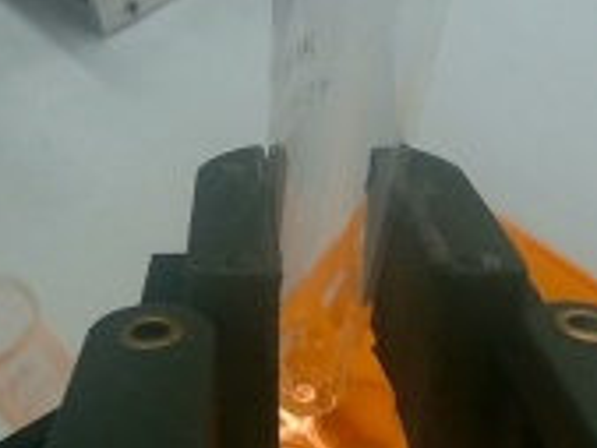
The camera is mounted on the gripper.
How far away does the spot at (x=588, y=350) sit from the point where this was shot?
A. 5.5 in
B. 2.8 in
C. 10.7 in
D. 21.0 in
B
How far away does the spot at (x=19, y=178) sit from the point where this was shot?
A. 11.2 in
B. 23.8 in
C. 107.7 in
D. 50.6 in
A
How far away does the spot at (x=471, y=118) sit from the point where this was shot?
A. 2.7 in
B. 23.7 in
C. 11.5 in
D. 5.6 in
C
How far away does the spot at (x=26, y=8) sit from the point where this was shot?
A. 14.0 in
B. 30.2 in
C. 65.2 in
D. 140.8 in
A
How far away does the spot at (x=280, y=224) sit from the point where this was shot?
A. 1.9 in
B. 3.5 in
B
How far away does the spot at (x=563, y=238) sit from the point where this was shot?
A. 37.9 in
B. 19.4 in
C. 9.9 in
C
